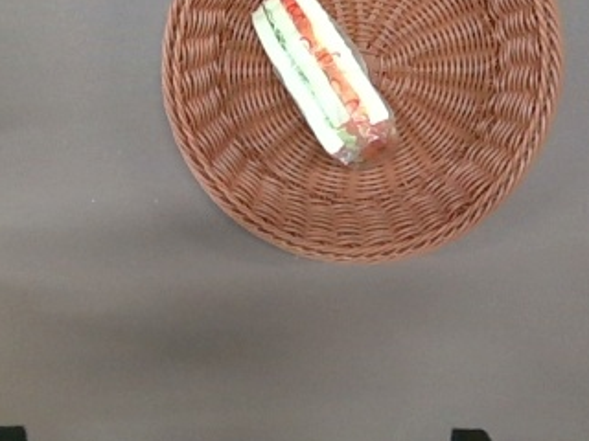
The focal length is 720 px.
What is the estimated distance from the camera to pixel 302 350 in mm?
638

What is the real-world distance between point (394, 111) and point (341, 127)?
0.394 ft

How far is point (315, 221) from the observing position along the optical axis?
57.3cm

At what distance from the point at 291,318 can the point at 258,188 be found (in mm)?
130

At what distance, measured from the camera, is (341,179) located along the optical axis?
586mm

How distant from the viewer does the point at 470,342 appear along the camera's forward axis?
24.95 inches

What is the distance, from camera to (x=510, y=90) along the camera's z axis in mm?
550

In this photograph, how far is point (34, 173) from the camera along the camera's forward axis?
1.979ft

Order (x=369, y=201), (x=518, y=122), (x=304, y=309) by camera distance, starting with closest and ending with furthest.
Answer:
(x=518, y=122)
(x=369, y=201)
(x=304, y=309)

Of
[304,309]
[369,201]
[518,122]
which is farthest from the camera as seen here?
[304,309]

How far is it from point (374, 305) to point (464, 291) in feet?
0.260

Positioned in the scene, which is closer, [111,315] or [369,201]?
[369,201]

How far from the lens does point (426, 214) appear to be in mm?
567

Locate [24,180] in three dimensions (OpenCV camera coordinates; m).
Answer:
(-0.228, -0.034, 0.605)

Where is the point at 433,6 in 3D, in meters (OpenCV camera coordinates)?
(0.107, -0.166, 0.548)

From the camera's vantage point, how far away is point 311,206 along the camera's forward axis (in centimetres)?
58.1

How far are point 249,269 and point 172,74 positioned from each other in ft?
0.606

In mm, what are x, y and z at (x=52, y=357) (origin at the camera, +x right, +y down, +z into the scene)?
(-218, 124, 644)

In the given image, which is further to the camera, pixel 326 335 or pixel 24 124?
pixel 326 335

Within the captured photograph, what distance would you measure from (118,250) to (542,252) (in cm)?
36.5

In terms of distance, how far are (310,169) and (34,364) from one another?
30.9 cm

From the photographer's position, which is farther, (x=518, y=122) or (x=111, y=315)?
(x=111, y=315)

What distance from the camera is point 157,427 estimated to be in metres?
0.660
